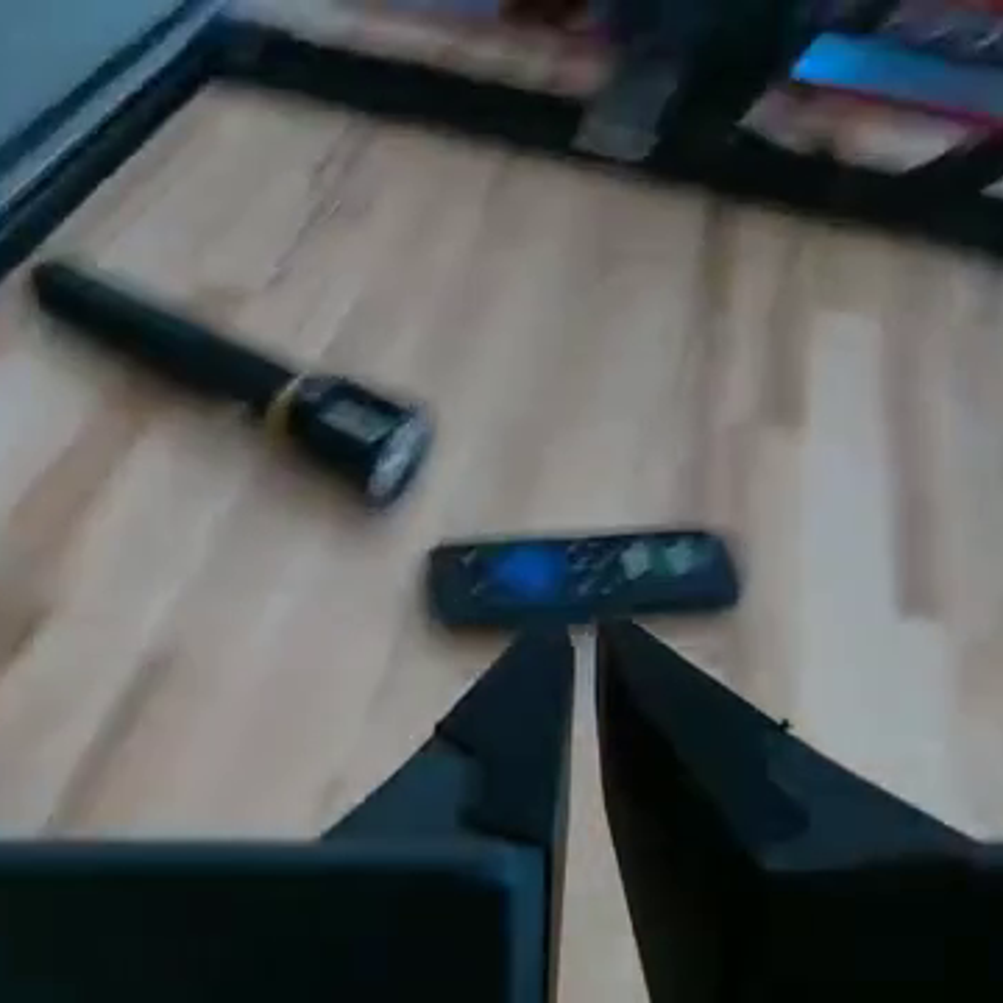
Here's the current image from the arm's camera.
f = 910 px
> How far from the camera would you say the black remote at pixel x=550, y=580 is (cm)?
It's roughly 38.5 cm from the lens.
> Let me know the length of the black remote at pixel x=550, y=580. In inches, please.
About 5.3 in, I think.
